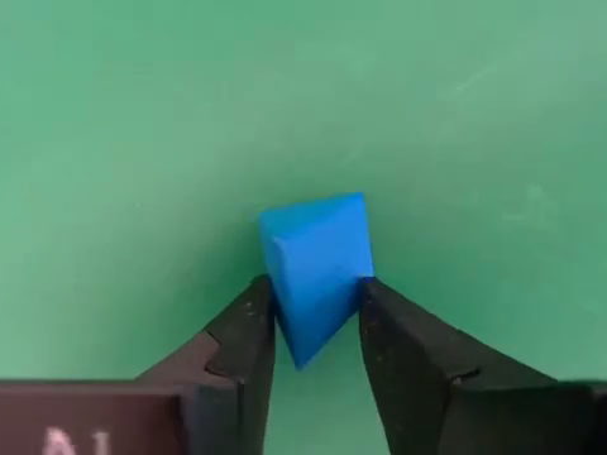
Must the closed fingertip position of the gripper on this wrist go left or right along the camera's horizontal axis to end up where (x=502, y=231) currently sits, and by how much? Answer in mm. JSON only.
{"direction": "right", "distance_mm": 51}

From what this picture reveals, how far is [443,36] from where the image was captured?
113 millimetres

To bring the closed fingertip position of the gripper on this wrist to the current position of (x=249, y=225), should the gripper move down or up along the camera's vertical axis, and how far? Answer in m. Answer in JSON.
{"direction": "up", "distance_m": 0.021}

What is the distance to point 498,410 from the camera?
49 mm

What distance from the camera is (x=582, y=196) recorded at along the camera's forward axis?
118 mm

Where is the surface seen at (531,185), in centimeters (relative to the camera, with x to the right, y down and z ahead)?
(6.3, -1.2, 11.6)

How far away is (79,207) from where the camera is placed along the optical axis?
104mm

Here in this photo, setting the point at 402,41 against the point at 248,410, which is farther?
the point at 402,41

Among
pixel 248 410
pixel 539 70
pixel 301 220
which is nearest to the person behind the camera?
pixel 248 410

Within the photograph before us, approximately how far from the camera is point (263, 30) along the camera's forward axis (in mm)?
108

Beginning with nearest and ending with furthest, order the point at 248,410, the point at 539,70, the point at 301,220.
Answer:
the point at 248,410 < the point at 301,220 < the point at 539,70

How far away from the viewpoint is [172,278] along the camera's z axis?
0.107m

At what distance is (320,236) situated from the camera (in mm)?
94

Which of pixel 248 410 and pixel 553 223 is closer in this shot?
pixel 248 410

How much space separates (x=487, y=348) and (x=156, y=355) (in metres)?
0.080

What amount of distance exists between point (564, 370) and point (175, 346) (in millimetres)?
108

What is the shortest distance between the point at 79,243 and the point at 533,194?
123 mm

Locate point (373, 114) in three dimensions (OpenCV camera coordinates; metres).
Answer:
(0.019, -0.030, 0.111)

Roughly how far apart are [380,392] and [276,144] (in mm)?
65

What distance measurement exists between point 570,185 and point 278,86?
0.279 ft

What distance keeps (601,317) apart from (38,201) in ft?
0.515

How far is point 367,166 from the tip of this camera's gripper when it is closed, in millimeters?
39

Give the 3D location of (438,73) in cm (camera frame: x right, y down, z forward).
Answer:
(3.6, -4.1, 11.3)

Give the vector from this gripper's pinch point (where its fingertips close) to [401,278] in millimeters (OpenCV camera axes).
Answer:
(23, -6, 3)

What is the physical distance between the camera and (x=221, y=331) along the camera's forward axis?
0.073 m

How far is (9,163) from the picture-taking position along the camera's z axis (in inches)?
3.99
